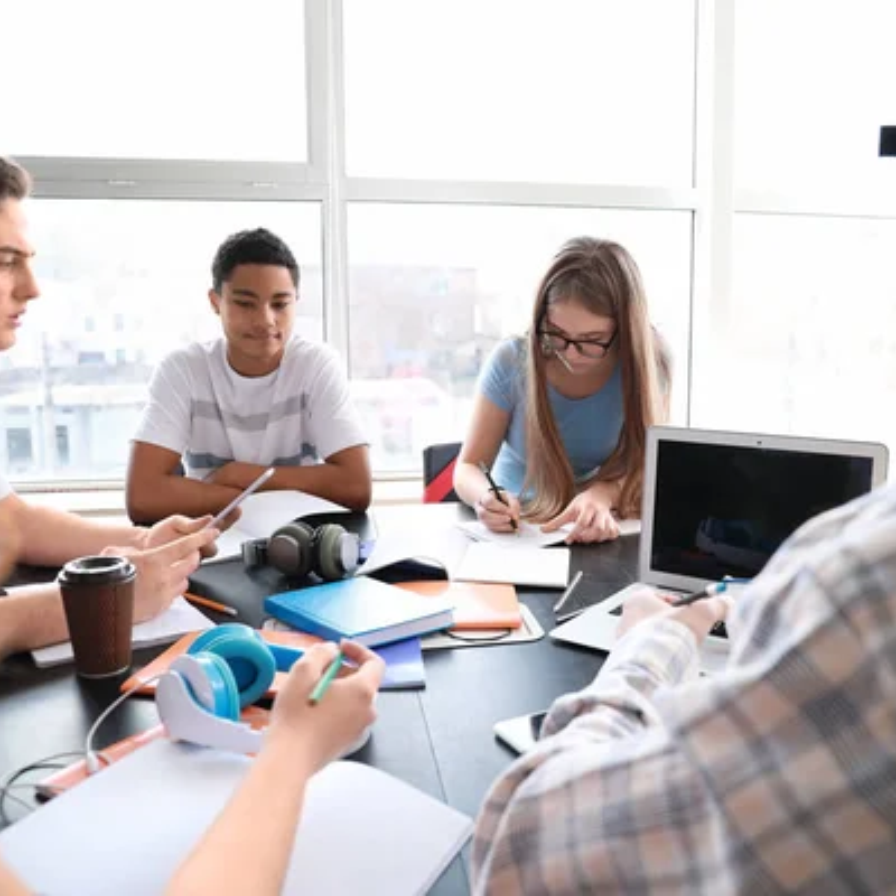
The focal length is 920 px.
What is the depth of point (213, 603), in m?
1.425
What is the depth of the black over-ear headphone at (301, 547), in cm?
154.6
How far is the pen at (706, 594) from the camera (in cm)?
113.1
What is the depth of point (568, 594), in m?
1.510
